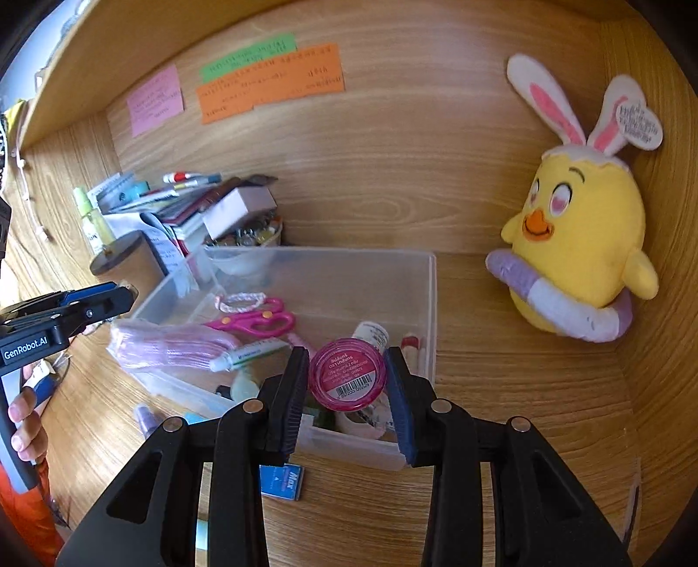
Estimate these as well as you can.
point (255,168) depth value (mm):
326
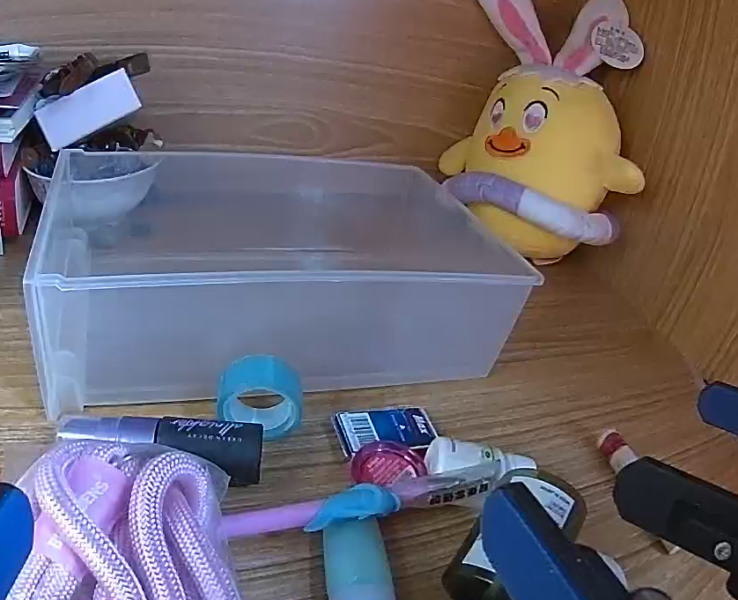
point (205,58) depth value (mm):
404
